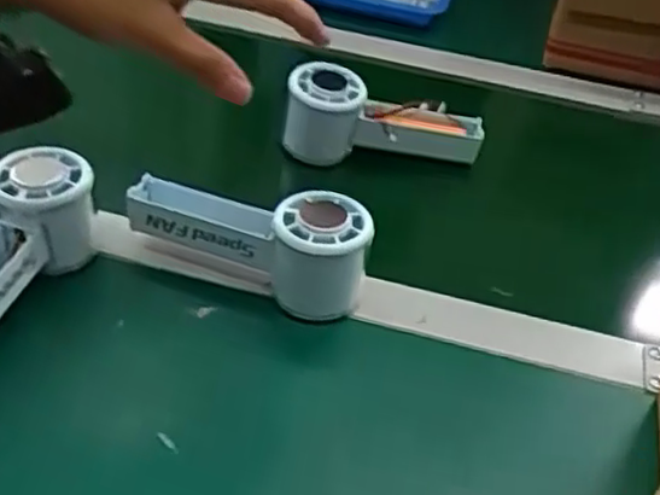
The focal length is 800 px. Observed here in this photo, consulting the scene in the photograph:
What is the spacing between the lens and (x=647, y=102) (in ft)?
2.434

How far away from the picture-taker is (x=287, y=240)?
1.490ft

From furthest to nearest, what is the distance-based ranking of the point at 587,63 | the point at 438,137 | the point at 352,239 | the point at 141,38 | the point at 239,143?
the point at 239,143 → the point at 587,63 → the point at 438,137 → the point at 352,239 → the point at 141,38

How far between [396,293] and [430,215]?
370mm

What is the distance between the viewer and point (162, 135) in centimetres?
96.5

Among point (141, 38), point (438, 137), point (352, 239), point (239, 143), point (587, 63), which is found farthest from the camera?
point (239, 143)

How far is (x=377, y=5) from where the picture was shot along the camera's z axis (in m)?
0.816

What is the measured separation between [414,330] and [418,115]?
0.203 meters

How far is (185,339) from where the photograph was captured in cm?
47.1

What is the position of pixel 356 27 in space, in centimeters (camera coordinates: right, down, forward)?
(2.7, -22.3, 81.5)

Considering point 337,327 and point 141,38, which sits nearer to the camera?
point 141,38

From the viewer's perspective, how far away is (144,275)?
50.6cm

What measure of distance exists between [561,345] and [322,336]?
5.67 inches

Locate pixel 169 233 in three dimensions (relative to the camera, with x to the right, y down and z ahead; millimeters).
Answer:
(-100, -9, 503)

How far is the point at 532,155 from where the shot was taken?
78.3cm

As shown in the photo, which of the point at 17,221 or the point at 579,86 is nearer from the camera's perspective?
the point at 17,221

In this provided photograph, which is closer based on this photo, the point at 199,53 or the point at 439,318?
the point at 199,53

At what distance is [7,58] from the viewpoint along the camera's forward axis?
0.322 m

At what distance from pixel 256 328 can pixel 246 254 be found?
46mm

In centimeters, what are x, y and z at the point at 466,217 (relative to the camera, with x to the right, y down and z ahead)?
(14.6, -3.2, 85.5)

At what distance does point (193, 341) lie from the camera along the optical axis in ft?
1.542

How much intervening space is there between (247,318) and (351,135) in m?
0.196

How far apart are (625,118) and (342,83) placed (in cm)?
29.3
